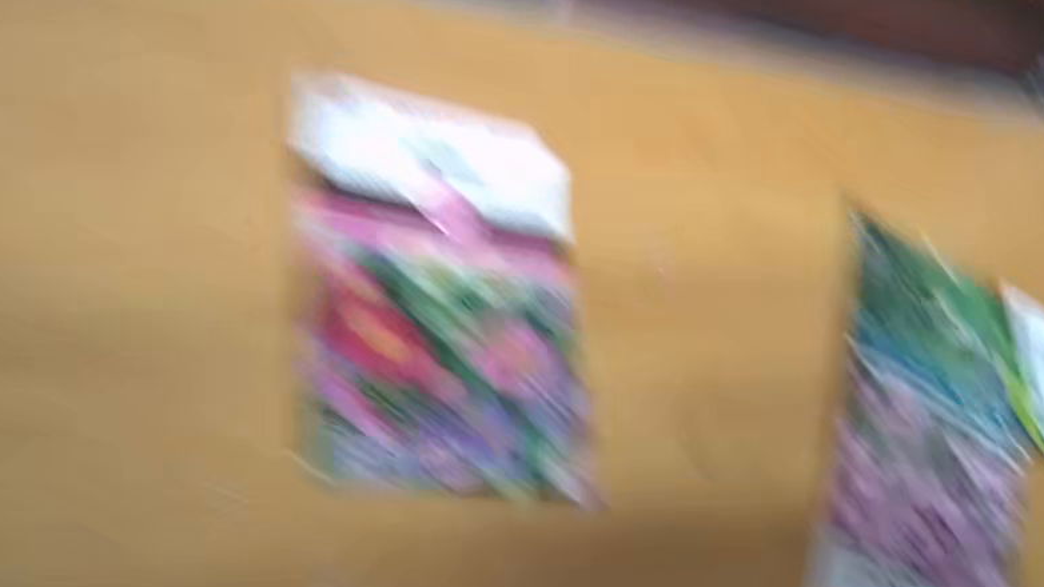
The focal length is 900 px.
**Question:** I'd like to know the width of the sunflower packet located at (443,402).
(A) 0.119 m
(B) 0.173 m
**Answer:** (A) 0.119 m

